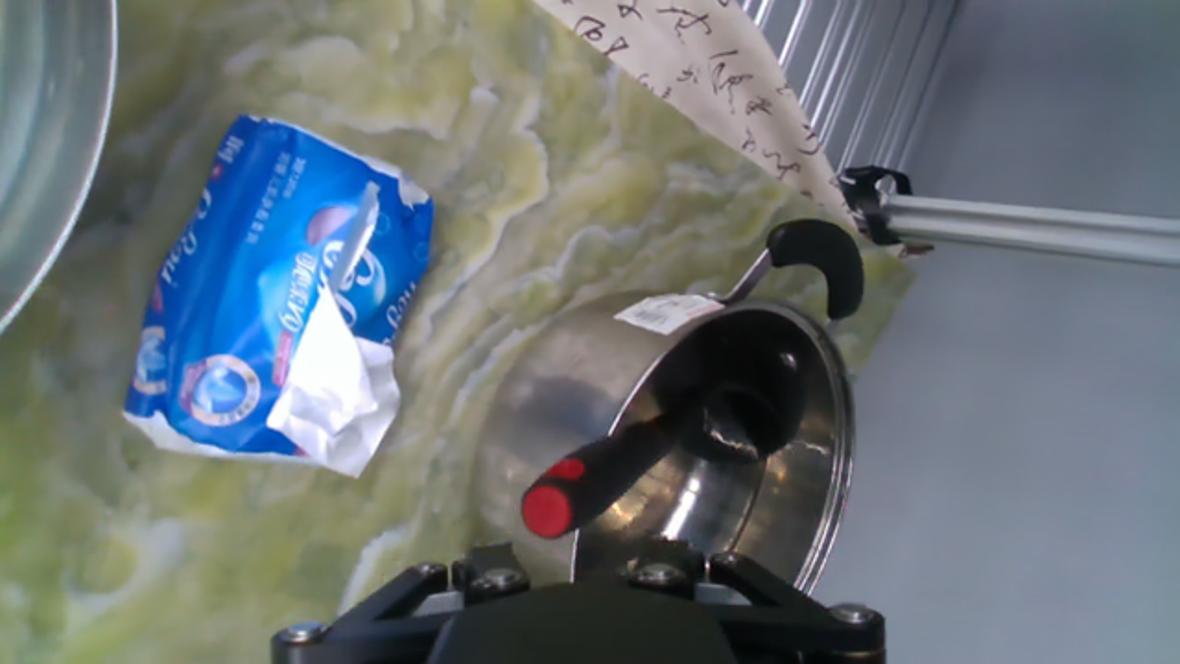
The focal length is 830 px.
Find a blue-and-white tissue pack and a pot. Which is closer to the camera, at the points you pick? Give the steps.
Blue-and-white tissue pack: pixel (264, 384), depth ≈ 36.6 cm
Pot: pixel (640, 349), depth ≈ 42.1 cm
Compare the depths: 36.6 < 42.1
Closer to the camera: blue-and-white tissue pack
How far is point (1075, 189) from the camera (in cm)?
83.5
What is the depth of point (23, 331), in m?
0.336
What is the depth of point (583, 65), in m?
0.501
